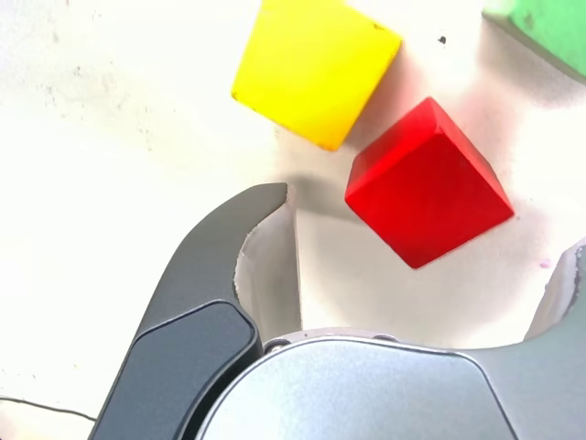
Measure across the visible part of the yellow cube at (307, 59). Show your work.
Physical size ≈ 3.9 cm
Edges: (254, 30), (369, 94)
Size in the image = sqrt((369 - 254)^2 + (94 - 30)^2) = 132 px
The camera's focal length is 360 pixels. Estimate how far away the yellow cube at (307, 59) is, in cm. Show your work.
Distance = focal length * physical size / size in the image = 360 * 3.9 / 132 = 10.6 cm
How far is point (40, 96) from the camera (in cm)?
18.4
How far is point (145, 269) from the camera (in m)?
0.237
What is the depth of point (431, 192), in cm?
11.7
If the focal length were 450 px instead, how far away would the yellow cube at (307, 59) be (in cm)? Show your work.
Distance = focal length * physical size / size in the image = 450 * 3.9 / 132 = 13.3 cm
